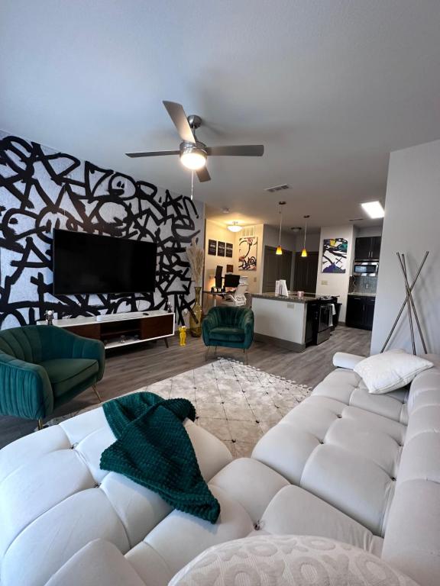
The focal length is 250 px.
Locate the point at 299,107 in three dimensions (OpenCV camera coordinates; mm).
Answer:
(714, -1656, 2240)

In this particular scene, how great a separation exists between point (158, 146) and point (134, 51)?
1.29 metres

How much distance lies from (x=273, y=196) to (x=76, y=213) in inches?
130

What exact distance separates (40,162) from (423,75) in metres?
3.96

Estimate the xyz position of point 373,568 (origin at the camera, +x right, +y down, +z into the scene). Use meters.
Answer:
(0.30, 0.54, 0.49)

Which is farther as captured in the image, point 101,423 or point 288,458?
point 101,423

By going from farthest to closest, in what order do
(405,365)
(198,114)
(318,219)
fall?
1. (318,219)
2. (198,114)
3. (405,365)

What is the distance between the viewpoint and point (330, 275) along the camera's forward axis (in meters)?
7.10

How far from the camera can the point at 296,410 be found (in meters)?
1.60

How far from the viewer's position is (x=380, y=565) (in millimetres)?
505

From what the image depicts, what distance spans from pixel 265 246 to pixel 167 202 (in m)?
3.61

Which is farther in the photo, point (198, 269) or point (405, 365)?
point (198, 269)

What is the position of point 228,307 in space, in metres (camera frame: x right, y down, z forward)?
(0.14, 0.23, 4.06)

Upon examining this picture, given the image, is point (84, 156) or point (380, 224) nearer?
point (84, 156)

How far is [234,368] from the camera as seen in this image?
3.37m

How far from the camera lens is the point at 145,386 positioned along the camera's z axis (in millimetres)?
2783

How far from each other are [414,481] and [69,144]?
13.7 ft

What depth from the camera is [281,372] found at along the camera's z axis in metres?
3.34

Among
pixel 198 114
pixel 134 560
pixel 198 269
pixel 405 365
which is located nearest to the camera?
pixel 134 560

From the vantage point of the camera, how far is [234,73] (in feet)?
6.19

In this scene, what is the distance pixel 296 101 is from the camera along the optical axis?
2.16 m

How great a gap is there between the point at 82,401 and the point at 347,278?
6656 millimetres

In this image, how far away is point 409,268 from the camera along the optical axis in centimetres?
287
